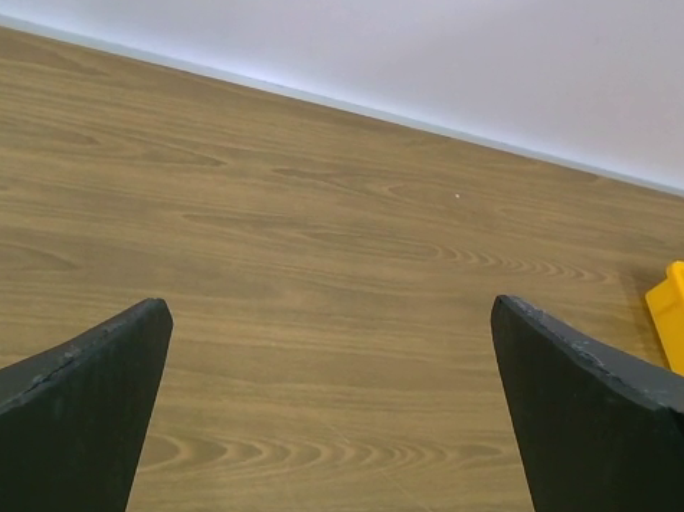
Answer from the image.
Taking depth into account, pixel <666, 466> and pixel <604, 38> are 67.3 cm apart.
The distance separating pixel <622, 76> and pixel <48, 320> is roughly 68.1 cm.
The front-to-back separation from pixel <48, 320> back to pixel <604, 38> is 20.2 cm.
Pixel <559, 344> lies at roughly 10.9 cm from the camera.
Along the camera's viewing axis, pixel <666, 466> is 7.4 cm out.
The segment joining pixel <589, 183> and pixel <648, 87> has a length of 14.5 cm.
The depth of pixel <622, 76> is 68.4 cm.
The distance from the camera to pixel <648, 87> is 69.9 cm.
